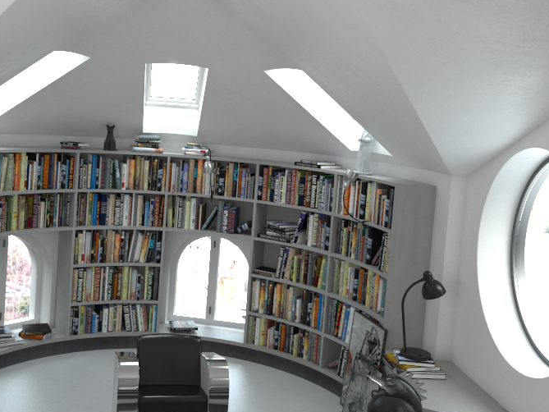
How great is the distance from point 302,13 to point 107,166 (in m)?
3.69

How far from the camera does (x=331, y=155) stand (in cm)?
732

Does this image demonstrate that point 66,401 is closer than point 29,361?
Yes

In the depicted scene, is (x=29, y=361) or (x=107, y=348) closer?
(x=29, y=361)

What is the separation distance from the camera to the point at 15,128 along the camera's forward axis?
6.77 metres

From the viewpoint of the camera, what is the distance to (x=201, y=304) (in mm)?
31930

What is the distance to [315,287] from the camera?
7154 mm

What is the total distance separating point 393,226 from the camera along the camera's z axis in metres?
6.06

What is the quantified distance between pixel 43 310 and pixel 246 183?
8.25 ft

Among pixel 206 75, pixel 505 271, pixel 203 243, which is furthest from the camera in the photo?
pixel 203 243

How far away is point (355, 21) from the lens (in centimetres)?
361

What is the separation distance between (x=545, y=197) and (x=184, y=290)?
50.1ft

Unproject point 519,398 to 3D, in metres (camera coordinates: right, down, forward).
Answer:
(1.58, 1.24, 4.94)

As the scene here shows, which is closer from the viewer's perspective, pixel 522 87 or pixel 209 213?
pixel 522 87

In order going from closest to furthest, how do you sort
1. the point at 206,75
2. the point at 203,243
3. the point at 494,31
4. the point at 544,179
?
1. the point at 494,31
2. the point at 206,75
3. the point at 544,179
4. the point at 203,243

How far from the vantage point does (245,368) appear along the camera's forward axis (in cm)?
739

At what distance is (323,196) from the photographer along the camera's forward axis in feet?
22.9

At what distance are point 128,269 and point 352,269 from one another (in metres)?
2.33

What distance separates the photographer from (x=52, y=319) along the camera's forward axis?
752 centimetres

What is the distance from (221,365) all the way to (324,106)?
2581 millimetres

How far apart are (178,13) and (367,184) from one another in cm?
225

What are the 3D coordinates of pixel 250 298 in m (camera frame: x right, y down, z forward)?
(-0.25, 0.94, 7.56)

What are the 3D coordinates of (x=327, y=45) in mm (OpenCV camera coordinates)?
(331, -994, 4481)
